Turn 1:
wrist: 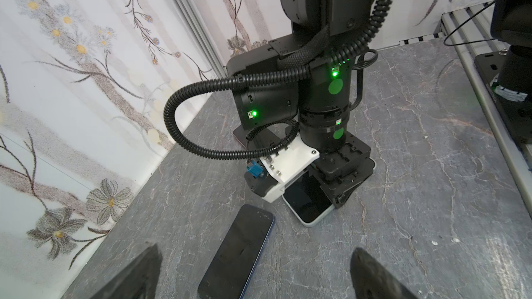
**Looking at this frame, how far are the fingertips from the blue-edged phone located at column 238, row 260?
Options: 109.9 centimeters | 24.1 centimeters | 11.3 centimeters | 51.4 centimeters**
24.1 centimeters

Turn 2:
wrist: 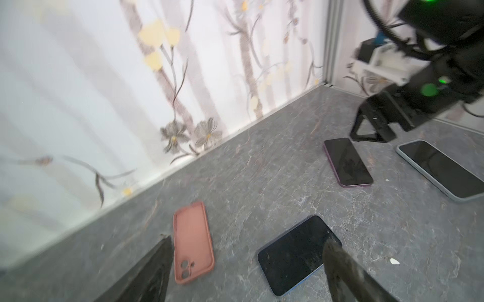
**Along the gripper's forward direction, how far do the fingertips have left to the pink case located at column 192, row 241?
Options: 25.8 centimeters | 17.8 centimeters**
17.8 centimeters

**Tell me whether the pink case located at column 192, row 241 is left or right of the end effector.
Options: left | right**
left

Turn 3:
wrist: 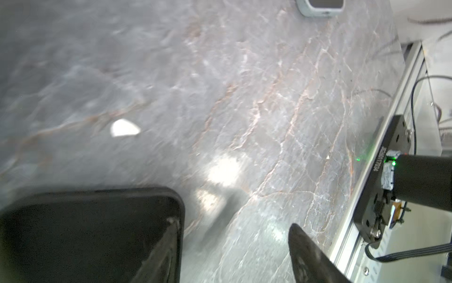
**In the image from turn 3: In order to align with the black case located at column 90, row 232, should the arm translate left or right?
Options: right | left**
left

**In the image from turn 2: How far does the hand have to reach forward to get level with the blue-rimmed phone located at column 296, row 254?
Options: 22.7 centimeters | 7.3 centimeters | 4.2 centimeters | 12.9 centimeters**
12.9 centimeters

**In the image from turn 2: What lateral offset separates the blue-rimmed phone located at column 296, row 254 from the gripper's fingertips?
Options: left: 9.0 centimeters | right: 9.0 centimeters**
right: 9.0 centimeters

